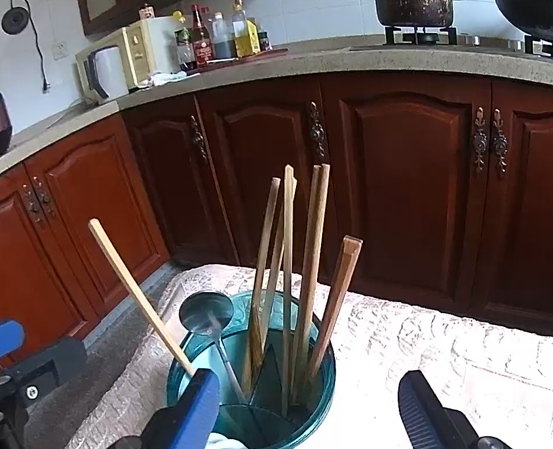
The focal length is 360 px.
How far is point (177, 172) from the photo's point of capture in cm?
124.3

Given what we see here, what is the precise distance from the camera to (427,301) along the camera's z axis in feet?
3.235

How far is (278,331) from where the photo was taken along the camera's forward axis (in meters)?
0.263

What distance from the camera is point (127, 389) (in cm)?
36.1

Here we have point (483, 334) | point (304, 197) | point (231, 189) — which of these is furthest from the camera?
point (231, 189)

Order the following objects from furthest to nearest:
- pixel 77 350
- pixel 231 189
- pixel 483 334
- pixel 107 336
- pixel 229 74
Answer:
pixel 107 336
pixel 231 189
pixel 229 74
pixel 483 334
pixel 77 350

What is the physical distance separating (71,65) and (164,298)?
5.370 ft

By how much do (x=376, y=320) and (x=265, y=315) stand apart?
13.9 centimetres

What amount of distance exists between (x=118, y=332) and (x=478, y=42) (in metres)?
1.530

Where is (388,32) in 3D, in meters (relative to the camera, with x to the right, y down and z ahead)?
(0.313, -0.588, 0.922)

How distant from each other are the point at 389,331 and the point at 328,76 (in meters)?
0.670

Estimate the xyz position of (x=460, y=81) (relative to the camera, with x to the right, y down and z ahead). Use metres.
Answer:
(0.381, -0.325, 0.653)

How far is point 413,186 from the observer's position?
2.757 feet

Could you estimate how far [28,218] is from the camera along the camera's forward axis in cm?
95.8

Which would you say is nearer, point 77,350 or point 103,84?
point 77,350

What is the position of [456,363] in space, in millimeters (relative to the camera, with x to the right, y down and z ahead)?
(167, 125, 283)

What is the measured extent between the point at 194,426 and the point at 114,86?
1483 millimetres

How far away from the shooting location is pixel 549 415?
216 mm

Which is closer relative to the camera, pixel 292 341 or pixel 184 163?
pixel 292 341

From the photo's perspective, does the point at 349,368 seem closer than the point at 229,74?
Yes

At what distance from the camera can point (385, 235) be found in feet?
3.133

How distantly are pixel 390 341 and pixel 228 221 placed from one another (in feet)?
3.173

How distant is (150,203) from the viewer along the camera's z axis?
4.647 ft
